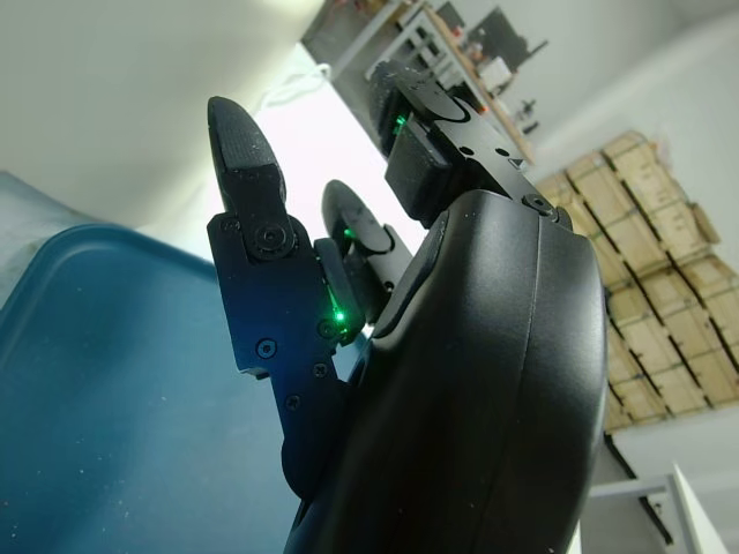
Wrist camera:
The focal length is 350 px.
> Looking at this photo, what's the depth of the spot at (67, 22) (mm)? Roughly is fine. Answer in JSON.
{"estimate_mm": 126}
> The spot at (639, 362) to the spot at (217, 353), how far (mm)? Roughly is fine. Answer in JSON.
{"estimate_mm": 3432}
> Check whether the distance from the camera to the spot at (42, 323) exceeds 320 millimeters. Answer in JSON.
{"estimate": false}
> Work out how far the spot at (639, 362) is from the camera's viewpoint. Report lengths in mm. Roughly is fine. Answer in JSON.
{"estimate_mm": 2700}
